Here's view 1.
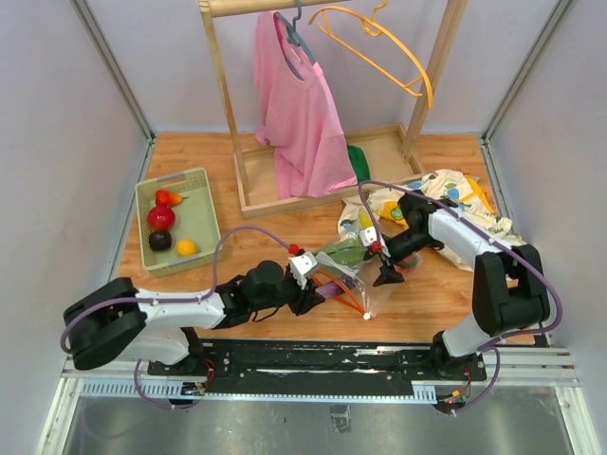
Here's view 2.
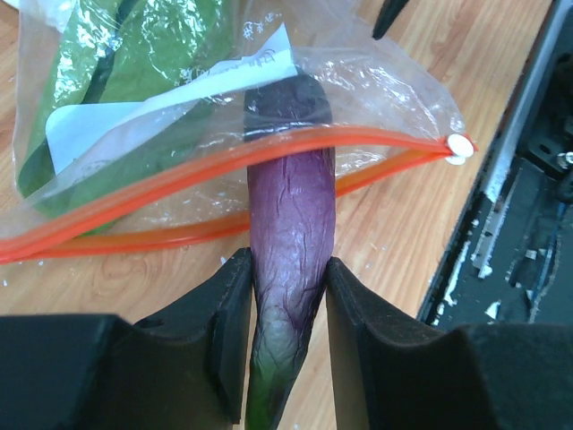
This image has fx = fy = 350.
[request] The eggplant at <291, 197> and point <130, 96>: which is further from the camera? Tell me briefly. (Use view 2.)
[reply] Point <130, 96> is deeper.
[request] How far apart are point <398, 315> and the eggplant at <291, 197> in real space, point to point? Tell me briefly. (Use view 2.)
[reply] roughly 0.061 meters
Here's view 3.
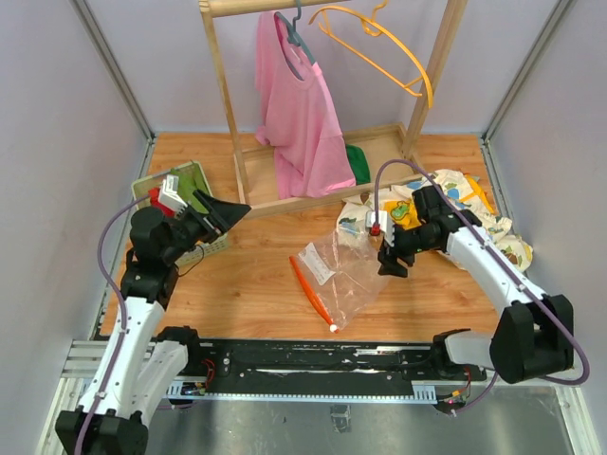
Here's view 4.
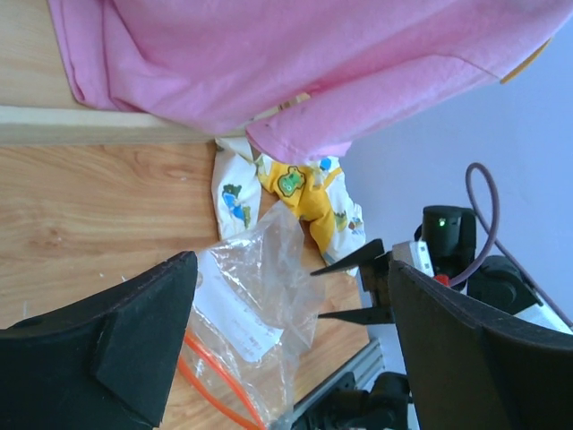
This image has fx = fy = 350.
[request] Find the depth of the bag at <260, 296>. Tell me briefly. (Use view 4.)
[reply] Looks like 0.431 meters.
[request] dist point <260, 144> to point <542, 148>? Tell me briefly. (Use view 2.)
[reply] My estimate is 0.260 meters.
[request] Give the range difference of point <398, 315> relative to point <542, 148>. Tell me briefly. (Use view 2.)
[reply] Just about -0.196 meters.
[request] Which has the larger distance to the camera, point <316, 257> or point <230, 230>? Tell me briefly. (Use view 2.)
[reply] Point <230, 230> is deeper.
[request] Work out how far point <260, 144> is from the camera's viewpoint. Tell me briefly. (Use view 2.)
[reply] I'd say 0.137 meters.
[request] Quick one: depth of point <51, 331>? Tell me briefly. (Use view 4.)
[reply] Its depth is about 0.063 meters.
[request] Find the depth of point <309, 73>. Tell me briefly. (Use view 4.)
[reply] It's about 0.320 meters away.
